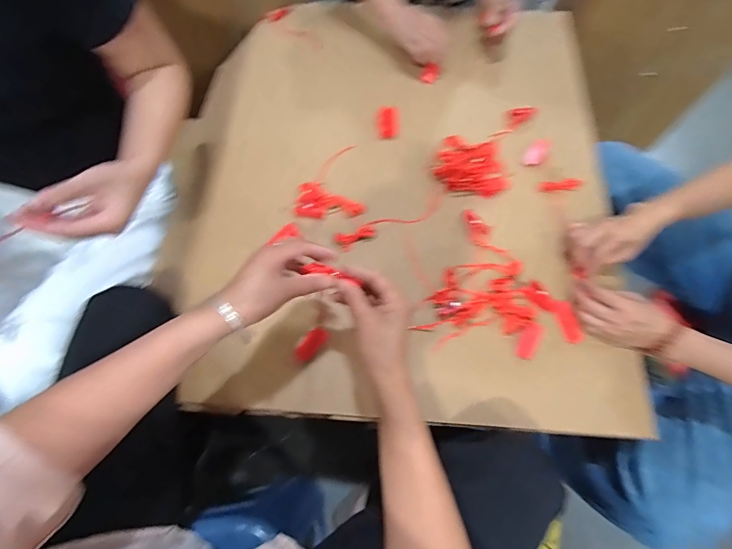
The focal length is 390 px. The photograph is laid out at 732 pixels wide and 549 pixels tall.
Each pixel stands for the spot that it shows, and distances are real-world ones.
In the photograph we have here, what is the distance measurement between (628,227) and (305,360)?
0.479m

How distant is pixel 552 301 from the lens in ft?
1.781

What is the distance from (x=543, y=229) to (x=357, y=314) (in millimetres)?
384

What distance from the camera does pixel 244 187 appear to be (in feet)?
2.021

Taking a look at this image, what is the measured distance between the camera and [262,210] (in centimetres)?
59.6

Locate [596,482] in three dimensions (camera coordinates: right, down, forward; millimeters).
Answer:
(343, 310, 573)

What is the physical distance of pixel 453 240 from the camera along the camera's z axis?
58.5 centimetres

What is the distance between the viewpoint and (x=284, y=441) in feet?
2.904

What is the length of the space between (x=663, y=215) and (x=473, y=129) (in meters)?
0.315

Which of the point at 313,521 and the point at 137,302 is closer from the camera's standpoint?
the point at 137,302

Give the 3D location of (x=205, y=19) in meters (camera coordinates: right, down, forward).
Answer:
(-0.370, -0.589, 0.890)

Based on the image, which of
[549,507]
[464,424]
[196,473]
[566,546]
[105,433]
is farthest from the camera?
[566,546]

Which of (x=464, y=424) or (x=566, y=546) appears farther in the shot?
(x=566, y=546)

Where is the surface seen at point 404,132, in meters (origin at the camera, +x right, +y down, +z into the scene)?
(0.066, -0.246, 0.667)

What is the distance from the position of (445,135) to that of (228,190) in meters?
0.376

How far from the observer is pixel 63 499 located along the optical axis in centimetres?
30.1

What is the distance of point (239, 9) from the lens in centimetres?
92.1

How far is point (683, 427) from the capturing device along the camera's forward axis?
543 millimetres

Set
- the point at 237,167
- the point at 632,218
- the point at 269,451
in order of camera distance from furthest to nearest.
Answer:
the point at 269,451, the point at 237,167, the point at 632,218

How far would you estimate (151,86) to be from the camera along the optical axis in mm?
492

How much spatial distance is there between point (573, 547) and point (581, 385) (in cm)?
106.7

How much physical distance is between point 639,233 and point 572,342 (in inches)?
7.13

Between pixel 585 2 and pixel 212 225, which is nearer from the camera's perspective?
pixel 212 225
